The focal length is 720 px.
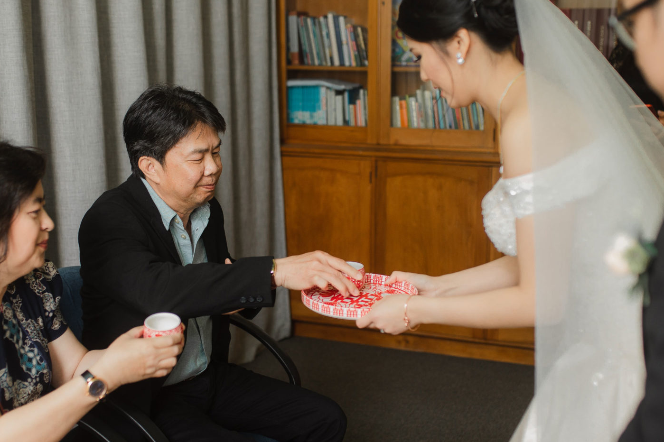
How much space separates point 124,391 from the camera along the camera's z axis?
5.67ft

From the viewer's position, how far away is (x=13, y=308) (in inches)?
58.3

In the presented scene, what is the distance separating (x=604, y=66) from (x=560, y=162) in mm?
341

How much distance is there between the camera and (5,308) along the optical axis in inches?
57.0

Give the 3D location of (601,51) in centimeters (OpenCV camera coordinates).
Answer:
(130, -82, 351)

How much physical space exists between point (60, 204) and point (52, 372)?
3.10 feet

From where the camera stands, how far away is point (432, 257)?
143 inches

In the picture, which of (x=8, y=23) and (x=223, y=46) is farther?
(x=223, y=46)

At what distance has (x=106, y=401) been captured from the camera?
170cm

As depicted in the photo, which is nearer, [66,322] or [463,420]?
[66,322]

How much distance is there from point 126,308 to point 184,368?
0.25 meters

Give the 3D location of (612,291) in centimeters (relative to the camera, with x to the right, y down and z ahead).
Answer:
(52, 13, 134)

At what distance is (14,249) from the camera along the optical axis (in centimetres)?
138

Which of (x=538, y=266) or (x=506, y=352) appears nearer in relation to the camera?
(x=538, y=266)

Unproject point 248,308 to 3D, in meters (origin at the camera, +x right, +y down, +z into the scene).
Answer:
(-0.24, 0.25, 2.01)

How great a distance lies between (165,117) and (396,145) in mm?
1911

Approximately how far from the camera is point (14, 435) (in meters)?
1.24

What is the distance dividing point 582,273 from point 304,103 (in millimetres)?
2694

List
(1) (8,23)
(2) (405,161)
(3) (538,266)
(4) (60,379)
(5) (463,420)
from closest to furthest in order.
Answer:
(3) (538,266) < (4) (60,379) < (1) (8,23) < (5) (463,420) < (2) (405,161)

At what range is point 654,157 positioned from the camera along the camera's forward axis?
59.3 inches

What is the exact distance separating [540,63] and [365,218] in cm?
228

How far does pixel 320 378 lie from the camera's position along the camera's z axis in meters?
3.41

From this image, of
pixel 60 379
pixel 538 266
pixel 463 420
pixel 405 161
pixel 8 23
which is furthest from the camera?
pixel 405 161
